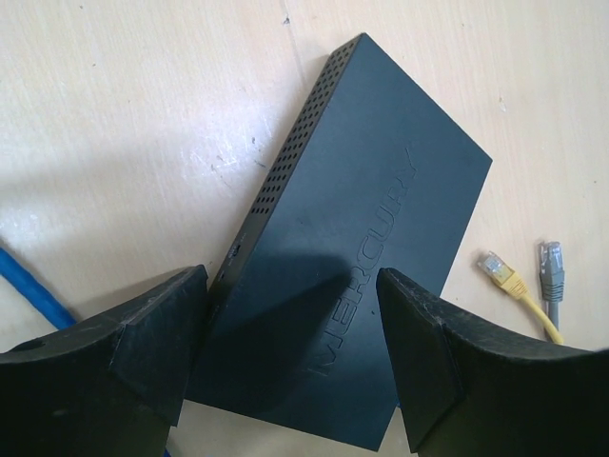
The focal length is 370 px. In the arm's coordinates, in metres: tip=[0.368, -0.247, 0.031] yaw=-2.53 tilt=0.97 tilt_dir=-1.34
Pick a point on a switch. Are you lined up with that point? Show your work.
Switch: at (362, 209)
Going straight down, the gripper lands at: (292, 274)
Gap right in the picture ~ 0.028 m
Gap up in the picture ~ 0.027 m
Picture right, in the arm's axes = (cos(yaw), sin(yaw)) = (cos(-2.53), sin(-2.53)) = (-0.819, -0.574)
Picture up, in the arm's axes = (-sin(yaw), cos(yaw)) = (0.574, -0.819)
Move = gap right * picture right + gap up * picture up = 0.028 * (-0.819, -0.574) + 0.027 * (0.574, -0.819) = (-0.007, -0.038) m
Target = tip + move = (0.368, -0.247) + (-0.007, -0.038) = (0.361, -0.285) m
Length of the move = sqrt((-0.007)**2 + (-0.038)**2) = 0.039 m
Lined up (within 0.02 m)? 0.039 >= 0.02, so no
